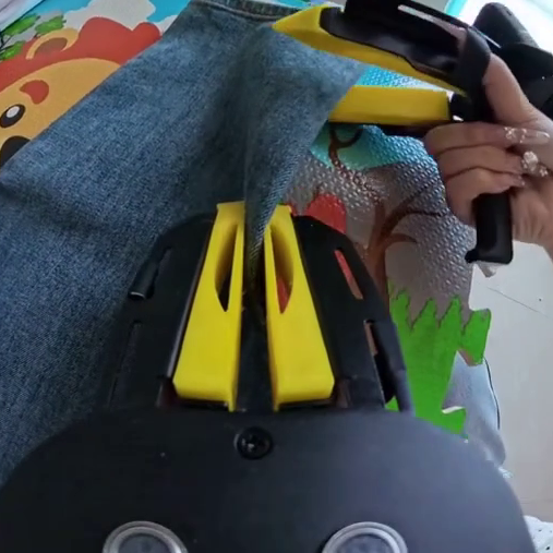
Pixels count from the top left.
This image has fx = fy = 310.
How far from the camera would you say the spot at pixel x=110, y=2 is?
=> 29 cm.
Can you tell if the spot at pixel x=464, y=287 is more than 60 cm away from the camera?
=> No.
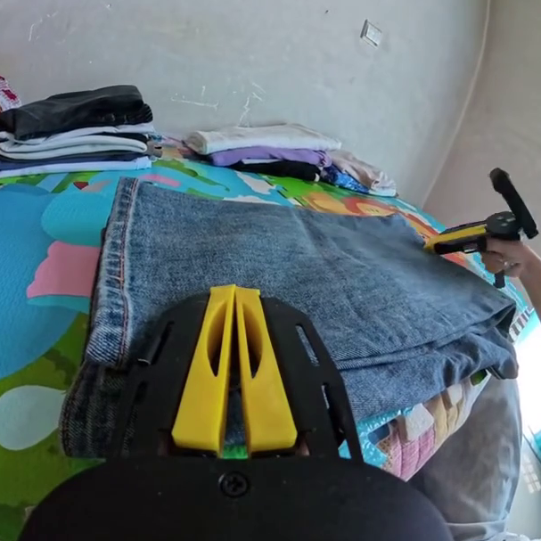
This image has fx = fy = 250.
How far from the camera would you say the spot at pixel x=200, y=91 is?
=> 82 cm.
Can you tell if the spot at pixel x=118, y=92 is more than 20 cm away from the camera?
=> Yes.
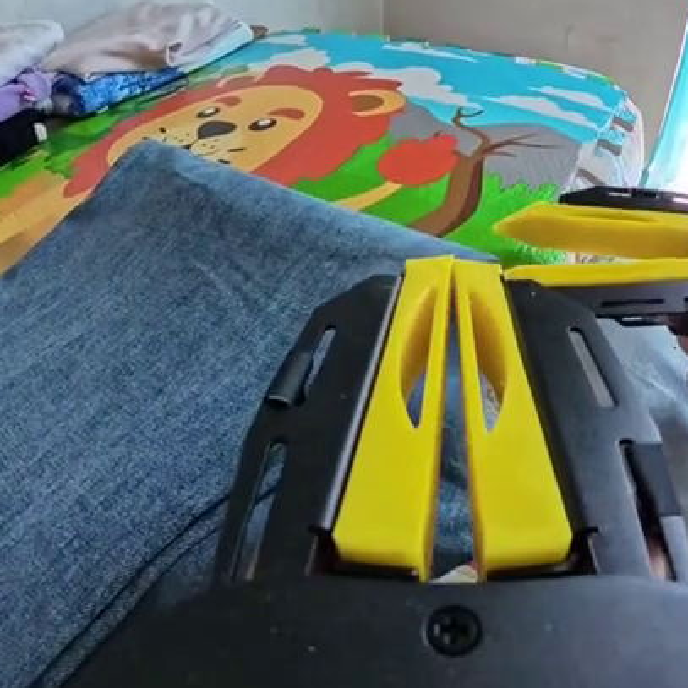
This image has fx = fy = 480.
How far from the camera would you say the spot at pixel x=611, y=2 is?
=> 112 cm.
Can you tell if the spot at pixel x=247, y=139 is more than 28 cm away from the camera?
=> Yes.
